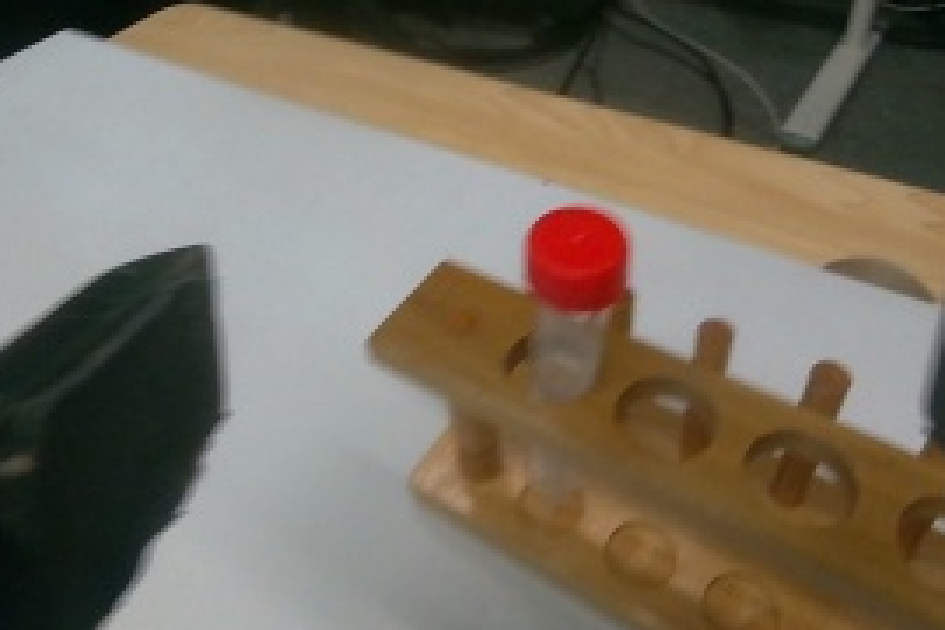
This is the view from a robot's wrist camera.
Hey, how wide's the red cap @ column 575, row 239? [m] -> 0.018
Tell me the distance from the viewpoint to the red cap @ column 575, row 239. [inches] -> 5.9
